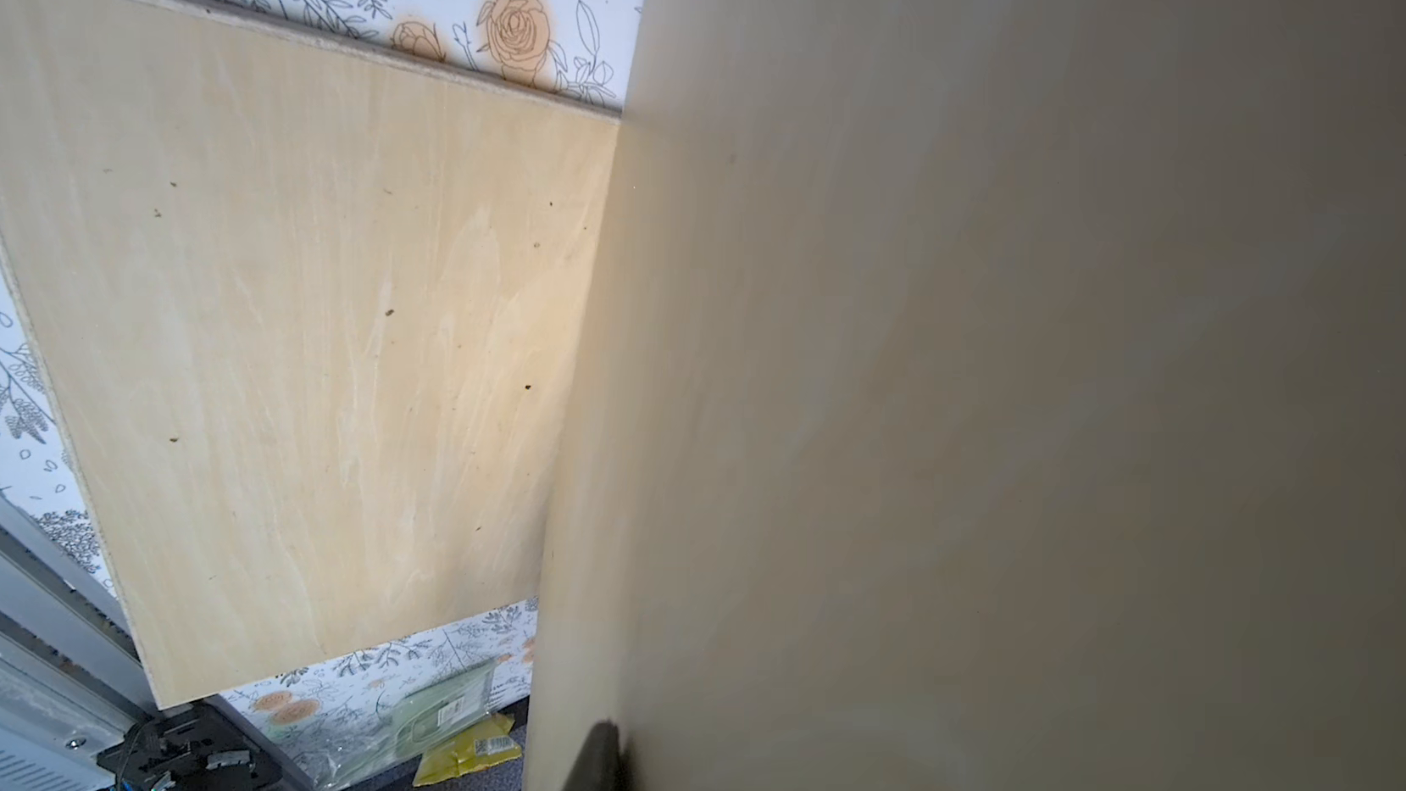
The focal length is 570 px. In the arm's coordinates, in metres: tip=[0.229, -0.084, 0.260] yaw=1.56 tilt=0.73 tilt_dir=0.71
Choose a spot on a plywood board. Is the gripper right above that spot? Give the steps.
Plywood board: at (298, 225)
Spot straight below the gripper: (335, 62)
Offset right in the picture: about -0.039 m
Offset up in the picture: about -0.050 m
Picture right, in the arm's axes = (cos(yaw), sin(yaw)) = (cos(1.56), sin(1.56)) = (0.011, 1.000)
Picture up, in the arm's axes = (-sin(yaw), cos(yaw)) = (-1.000, 0.011)
Move = offset right * picture right + offset up * picture up = -0.039 * (0.011, 1.000) + (-0.050) * (-1.000, 0.011) = (0.050, -0.040) m
New position = tip + move = (0.229, -0.084) + (0.050, -0.040) = (0.279, -0.124) m
Distance to move = sqrt(0.050^2 + (-0.040)^2) = 0.064 m
Lined up (within 0.02 m)? 0.064 >= 0.02, so no
